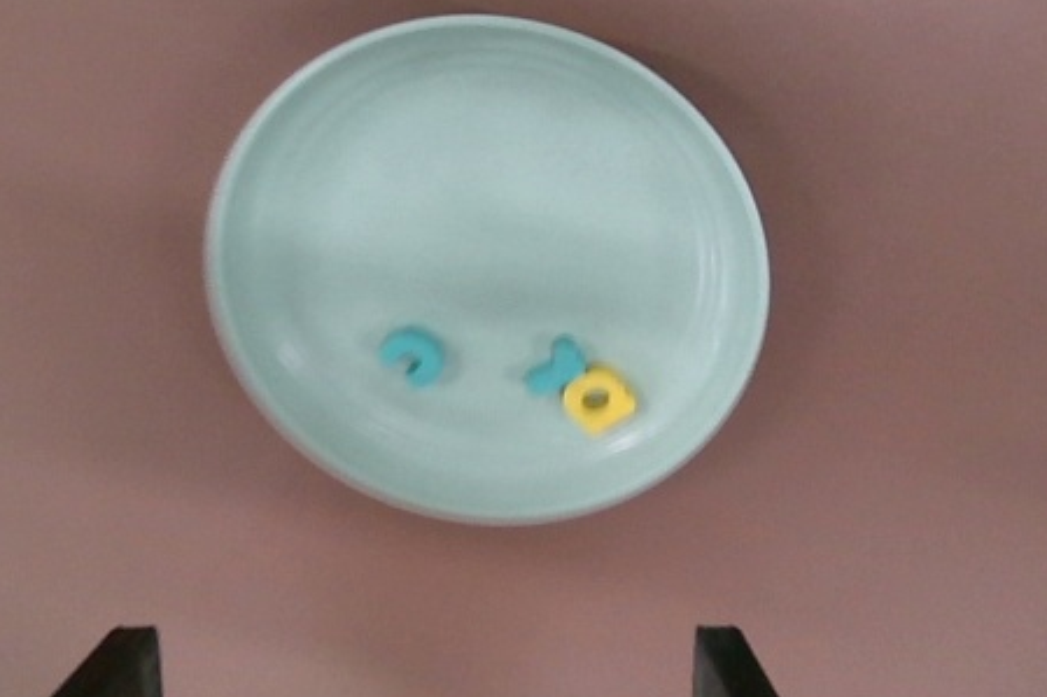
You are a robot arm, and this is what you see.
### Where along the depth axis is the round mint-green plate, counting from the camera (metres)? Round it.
approx. 0.32 metres

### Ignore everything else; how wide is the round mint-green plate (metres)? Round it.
approx. 0.20 metres

